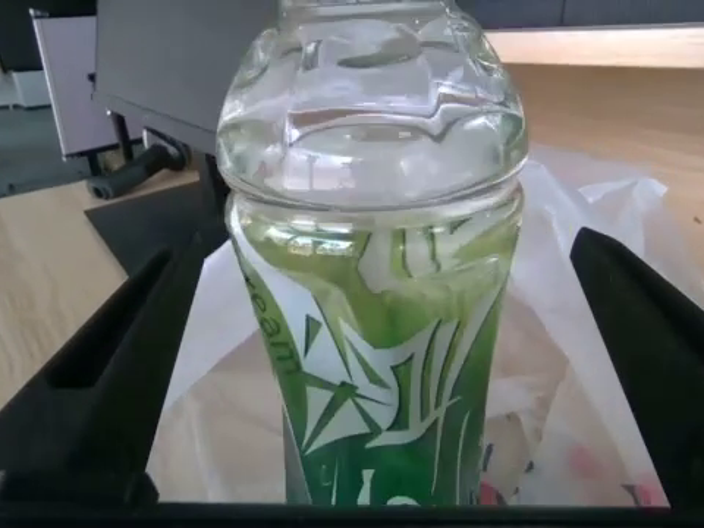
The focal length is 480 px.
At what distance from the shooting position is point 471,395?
11.4 cm

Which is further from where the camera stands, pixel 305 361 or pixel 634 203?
pixel 634 203

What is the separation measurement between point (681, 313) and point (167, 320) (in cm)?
9.8

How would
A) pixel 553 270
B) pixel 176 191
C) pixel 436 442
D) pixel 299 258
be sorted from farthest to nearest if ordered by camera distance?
pixel 176 191, pixel 553 270, pixel 436 442, pixel 299 258

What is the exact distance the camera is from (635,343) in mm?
93

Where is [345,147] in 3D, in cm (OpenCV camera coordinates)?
(-0.1, -1.9, 8.0)

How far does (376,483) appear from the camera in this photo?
0.114 metres

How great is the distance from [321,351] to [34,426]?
0.049 m

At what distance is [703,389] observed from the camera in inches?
2.92

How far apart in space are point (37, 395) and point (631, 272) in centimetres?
11.0

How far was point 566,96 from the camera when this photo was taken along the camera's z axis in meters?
0.378

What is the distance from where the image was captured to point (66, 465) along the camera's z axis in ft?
0.211

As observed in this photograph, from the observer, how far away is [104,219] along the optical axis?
0.534 metres

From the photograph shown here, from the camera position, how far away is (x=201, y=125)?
360 mm

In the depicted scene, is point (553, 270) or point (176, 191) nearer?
point (553, 270)

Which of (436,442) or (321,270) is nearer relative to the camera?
(321,270)

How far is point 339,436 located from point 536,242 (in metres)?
0.122

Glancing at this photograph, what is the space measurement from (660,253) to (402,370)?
0.516 feet

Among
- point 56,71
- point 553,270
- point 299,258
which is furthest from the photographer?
point 56,71

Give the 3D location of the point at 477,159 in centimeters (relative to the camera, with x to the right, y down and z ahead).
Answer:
(2.1, -1.8, 8.2)

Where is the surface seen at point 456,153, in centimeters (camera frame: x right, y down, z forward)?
(1.7, -1.8, 8.0)

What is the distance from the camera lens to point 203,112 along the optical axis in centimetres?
35.5
